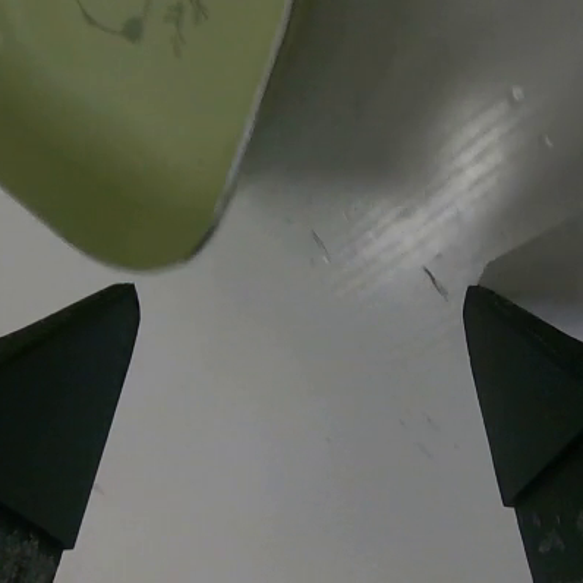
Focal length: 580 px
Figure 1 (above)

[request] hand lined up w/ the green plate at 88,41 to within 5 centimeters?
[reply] nope
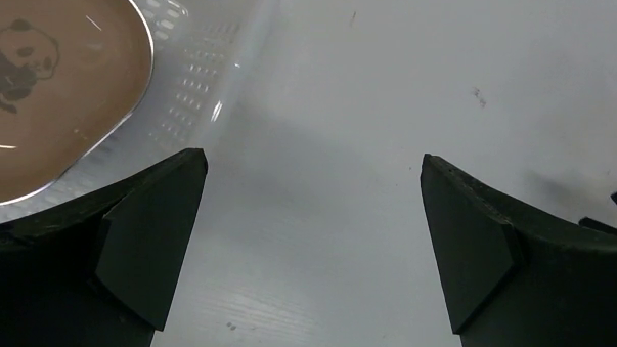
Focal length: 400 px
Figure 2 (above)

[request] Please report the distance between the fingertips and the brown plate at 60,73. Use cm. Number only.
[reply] 17.0
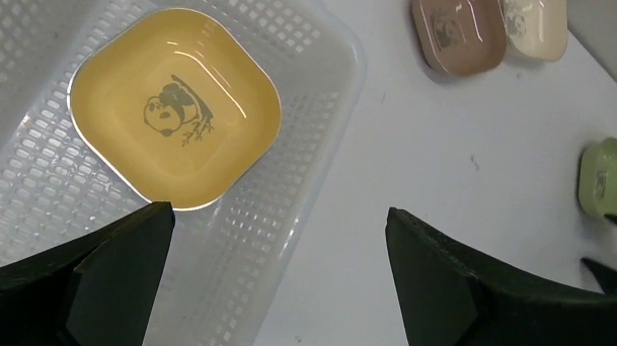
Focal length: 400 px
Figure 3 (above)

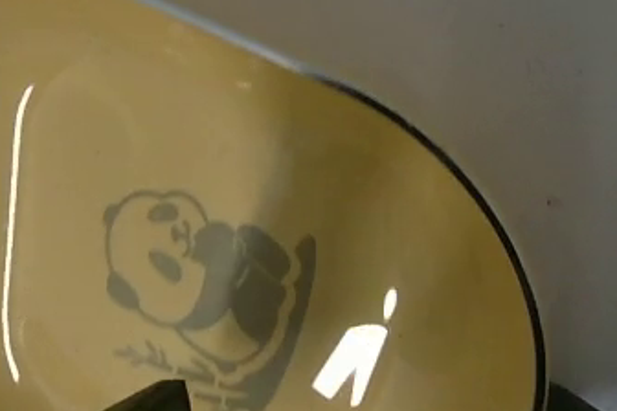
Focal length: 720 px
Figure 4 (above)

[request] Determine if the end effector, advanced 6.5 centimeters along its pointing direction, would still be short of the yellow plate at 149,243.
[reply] nope
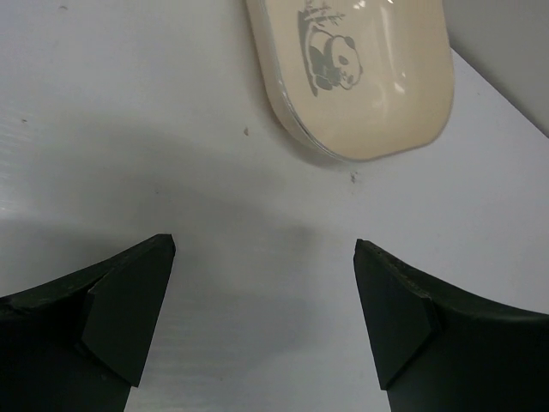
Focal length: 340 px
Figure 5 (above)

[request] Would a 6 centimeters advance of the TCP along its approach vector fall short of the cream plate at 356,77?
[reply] yep
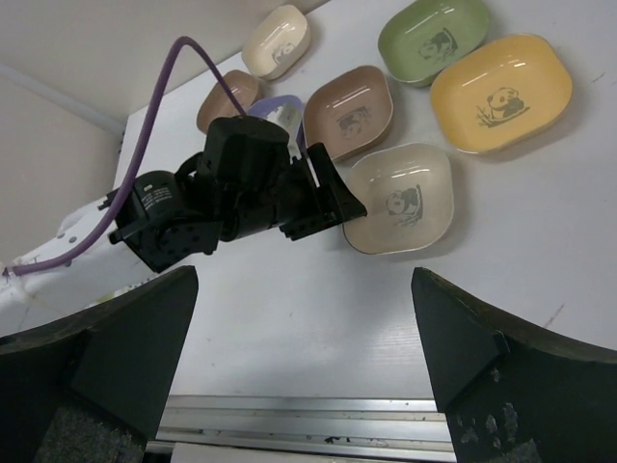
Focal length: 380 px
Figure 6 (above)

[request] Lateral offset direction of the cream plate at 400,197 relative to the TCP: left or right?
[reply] right
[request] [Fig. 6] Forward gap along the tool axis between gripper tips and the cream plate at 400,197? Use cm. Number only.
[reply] 27.6
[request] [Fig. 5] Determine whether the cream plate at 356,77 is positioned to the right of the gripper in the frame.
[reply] yep
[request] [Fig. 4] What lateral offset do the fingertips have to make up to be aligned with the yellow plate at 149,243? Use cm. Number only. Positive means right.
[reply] -4.7
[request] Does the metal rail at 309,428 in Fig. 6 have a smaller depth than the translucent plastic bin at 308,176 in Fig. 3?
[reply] nope
